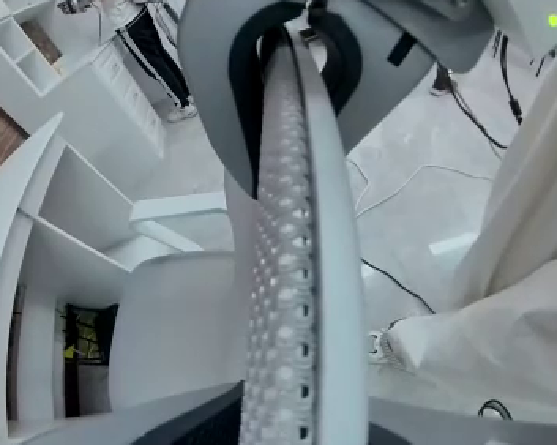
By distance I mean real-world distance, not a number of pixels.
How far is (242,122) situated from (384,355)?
851mm

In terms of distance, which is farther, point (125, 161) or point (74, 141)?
point (125, 161)

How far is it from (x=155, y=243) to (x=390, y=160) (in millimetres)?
1223

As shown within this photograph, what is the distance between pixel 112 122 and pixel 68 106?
0.266 m

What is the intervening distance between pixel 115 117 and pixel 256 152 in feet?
4.916

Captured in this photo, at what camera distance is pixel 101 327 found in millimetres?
897

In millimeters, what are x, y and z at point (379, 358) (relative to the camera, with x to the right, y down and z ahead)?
(351, 450, 693)

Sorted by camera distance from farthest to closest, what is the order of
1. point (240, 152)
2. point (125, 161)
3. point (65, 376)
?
point (125, 161) → point (65, 376) → point (240, 152)

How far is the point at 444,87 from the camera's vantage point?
1.386 metres

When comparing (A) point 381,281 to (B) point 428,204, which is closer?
(A) point 381,281

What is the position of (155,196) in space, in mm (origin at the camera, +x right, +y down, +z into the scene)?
(-736, -174, 1346)

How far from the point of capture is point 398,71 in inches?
3.55

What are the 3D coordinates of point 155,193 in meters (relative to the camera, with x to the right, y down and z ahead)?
(-0.745, -0.196, 1.363)

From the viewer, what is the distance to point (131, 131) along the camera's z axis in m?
1.267

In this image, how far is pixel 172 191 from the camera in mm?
1333

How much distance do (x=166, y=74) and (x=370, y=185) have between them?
60.73 inches

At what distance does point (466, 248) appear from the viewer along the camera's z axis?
868 mm

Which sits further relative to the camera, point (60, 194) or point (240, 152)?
point (60, 194)

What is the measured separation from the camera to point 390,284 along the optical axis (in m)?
0.856

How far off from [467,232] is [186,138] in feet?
5.630

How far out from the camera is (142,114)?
1.366 meters

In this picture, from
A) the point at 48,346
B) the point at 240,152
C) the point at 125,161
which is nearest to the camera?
the point at 240,152

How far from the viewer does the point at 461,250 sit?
2.853 feet
